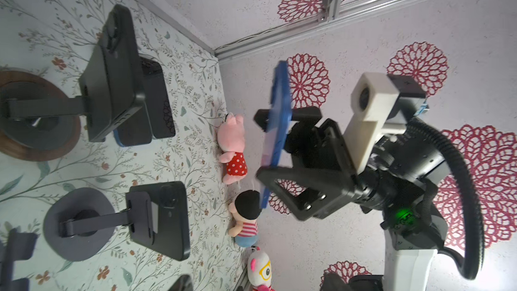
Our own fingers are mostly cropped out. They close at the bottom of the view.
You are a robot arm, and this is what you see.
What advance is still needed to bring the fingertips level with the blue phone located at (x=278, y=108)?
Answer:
9.8 cm
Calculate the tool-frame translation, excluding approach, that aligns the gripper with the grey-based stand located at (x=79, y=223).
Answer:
Left: 21.5 cm, down: 8.5 cm
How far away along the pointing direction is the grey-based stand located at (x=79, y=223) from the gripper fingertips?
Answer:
13.7 cm
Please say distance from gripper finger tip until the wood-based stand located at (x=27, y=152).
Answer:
29.1 cm
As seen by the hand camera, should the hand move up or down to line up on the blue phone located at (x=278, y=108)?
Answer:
Up
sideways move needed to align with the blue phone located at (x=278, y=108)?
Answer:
Right: 1.6 cm
